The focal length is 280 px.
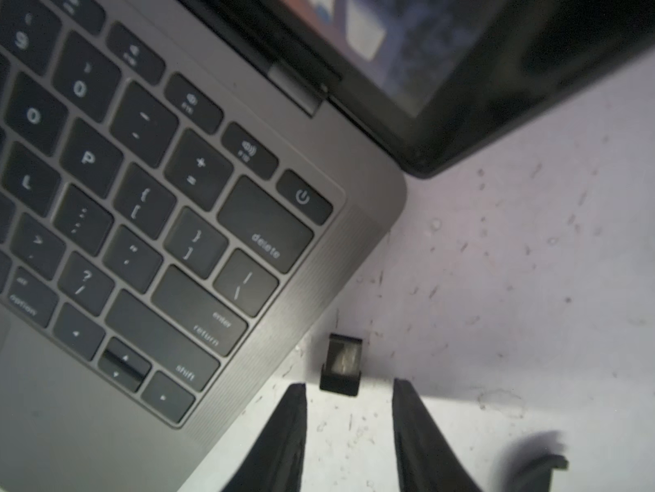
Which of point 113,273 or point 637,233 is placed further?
point 113,273

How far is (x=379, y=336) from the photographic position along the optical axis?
9.6 centimetres

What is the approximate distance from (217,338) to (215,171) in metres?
0.052

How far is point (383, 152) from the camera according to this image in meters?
0.072

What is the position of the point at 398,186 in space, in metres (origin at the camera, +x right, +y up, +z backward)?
(0.019, 0.015, -0.073)

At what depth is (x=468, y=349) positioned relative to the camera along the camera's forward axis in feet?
0.301

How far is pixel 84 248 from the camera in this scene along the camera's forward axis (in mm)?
97

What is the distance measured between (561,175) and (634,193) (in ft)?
0.067

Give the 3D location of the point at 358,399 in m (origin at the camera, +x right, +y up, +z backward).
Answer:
(0.012, -0.054, -0.105)

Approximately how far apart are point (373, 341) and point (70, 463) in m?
0.145

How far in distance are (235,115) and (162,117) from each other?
0.021 metres

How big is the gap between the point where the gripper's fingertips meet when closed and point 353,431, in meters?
0.023

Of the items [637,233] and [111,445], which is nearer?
[637,233]

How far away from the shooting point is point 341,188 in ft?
0.250

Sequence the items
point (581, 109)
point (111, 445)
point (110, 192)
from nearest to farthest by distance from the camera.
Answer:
point (581, 109) → point (110, 192) → point (111, 445)

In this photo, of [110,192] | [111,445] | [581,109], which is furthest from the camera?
[111,445]

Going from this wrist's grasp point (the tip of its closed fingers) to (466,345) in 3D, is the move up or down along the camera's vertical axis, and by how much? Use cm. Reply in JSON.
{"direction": "up", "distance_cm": 1.7}

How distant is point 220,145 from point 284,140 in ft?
0.061

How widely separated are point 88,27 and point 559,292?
0.152 meters

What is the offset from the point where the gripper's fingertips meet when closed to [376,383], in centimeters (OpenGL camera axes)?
(1.1, 0.2, -0.6)

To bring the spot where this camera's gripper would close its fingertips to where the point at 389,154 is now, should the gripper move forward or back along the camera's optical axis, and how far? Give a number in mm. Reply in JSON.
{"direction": "back", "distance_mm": 24}

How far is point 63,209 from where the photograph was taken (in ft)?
0.309

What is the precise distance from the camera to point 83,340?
0.356ft

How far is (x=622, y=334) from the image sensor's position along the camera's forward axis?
81mm

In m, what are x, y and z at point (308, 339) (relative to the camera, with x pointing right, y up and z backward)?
(-0.006, -0.032, -0.103)

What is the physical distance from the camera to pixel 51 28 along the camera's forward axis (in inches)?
3.11

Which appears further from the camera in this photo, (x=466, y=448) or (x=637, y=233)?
(x=466, y=448)
